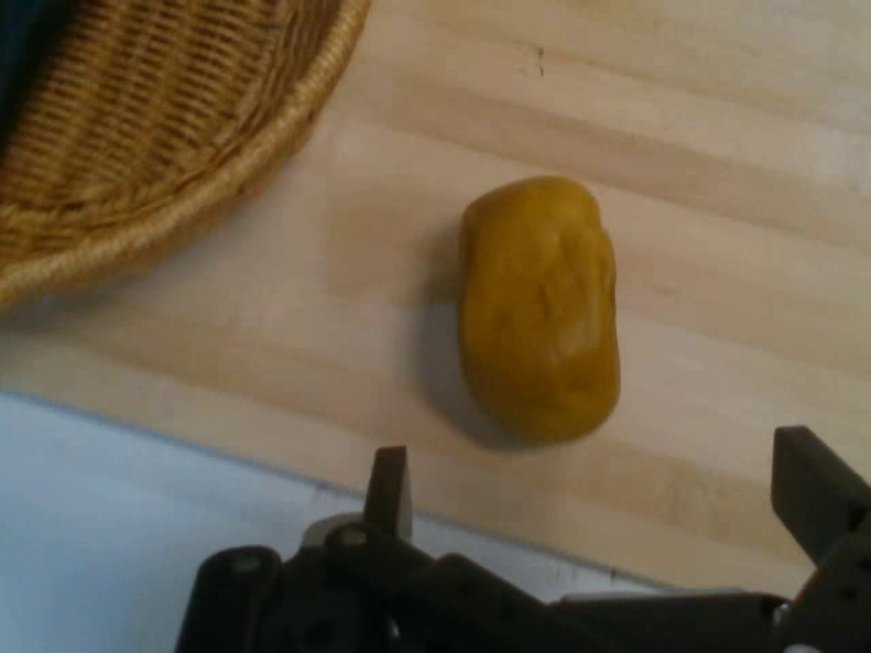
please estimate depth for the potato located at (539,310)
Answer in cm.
24.7 cm
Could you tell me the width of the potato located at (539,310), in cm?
4.9 cm
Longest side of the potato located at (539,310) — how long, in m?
0.085 m
